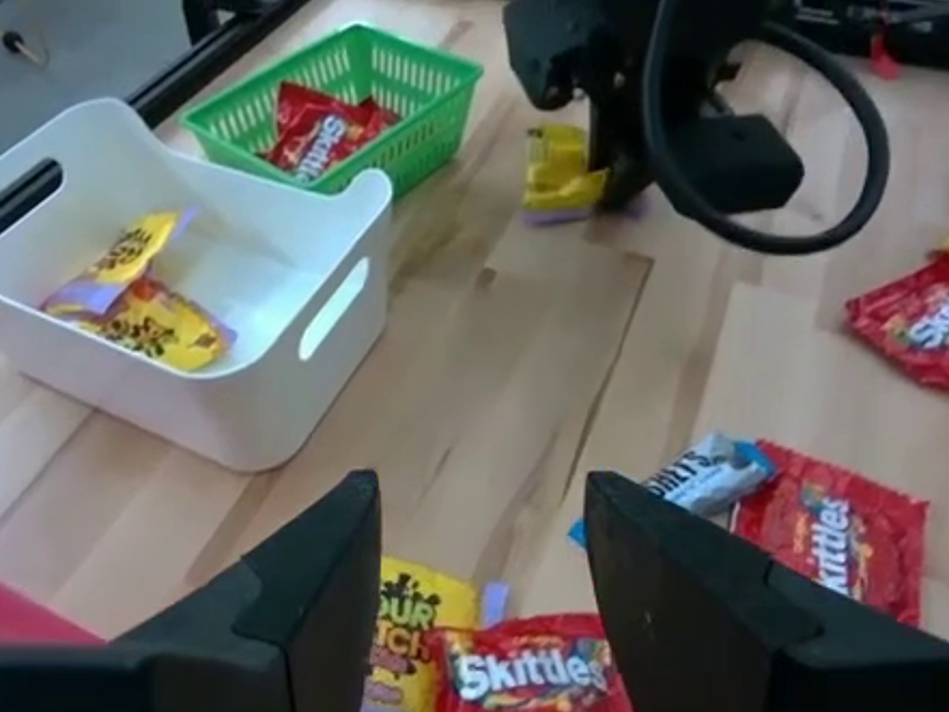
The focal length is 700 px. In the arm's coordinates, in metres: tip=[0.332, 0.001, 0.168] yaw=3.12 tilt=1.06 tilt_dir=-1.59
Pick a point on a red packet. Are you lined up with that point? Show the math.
Red packet: at (838, 525)
Spot straight below the gripper: below the image
Offset right in the image ≈ 0.159 m
Offset up in the image ≈ 0.082 m
Image right, in the arm's axes = (cos(yaw), sin(yaw)) = (cos(3.12), sin(3.12)) = (-1.000, 0.022)
Image up, in the arm's axes = (-sin(yaw), cos(yaw)) = (-0.022, -1.000)
Move = offset right × image right + offset up × image up = 0.159 × (-1.000, 0.022) + 0.082 × (-0.022, -1.000) = (-0.161, -0.079) m
Target = tip + move = (0.332, 0.001) + (-0.161, -0.079) = (0.171, -0.078) m
Distance to move = √((-0.161)² + (-0.079)²) = 0.179 m
Lined up (within 0.02 m)? 0.179 ≥ 0.02, so no
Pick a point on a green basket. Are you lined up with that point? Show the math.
Green basket: at (360, 63)
Spot straight below the gripper: below the image
Offset right in the image ≈ -0.053 m
Offset up in the image ≈ 0.420 m
Image right, in the arm's axes = (cos(yaw), sin(yaw)) = (cos(3.12), sin(3.12)) = (-1.000, 0.022)
Image up, in the arm's axes = (-sin(yaw), cos(yaw)) = (-0.022, -1.000)
Move = offset right × image right + offset up × image up = -0.053 × (-1.000, 0.022) + 0.420 × (-0.022, -1.000) = (0.044, -0.421) m
Target = tip + move = (0.332, 0.001) + (0.044, -0.421) = (0.376, -0.420) m
Distance to move = √(0.044² + (-0.421)²) = 0.423 m
Lined up (within 0.02 m)? 0.423 ≥ 0.02, so no
